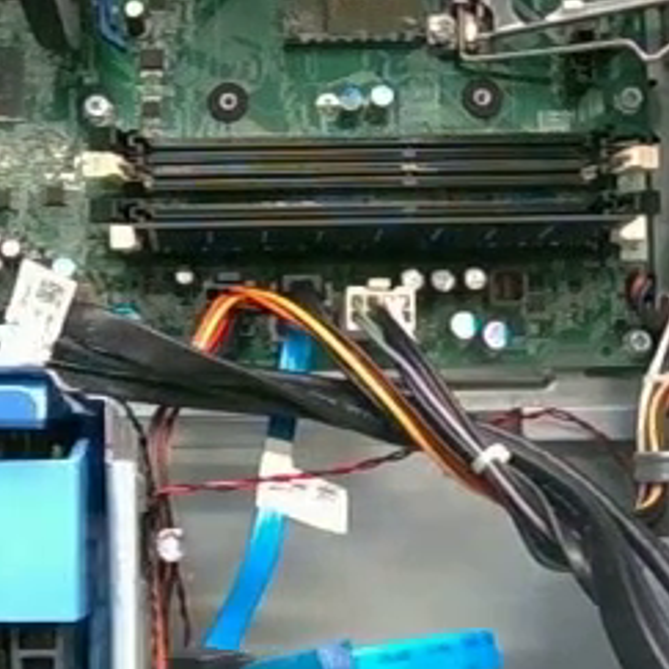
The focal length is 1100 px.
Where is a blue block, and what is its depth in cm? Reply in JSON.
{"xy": [15, 513], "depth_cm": 17.7}
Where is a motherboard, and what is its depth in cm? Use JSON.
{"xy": [144, 53], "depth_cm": 32.1}
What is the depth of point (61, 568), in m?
0.177
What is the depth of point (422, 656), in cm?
21.0
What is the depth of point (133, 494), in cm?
18.9
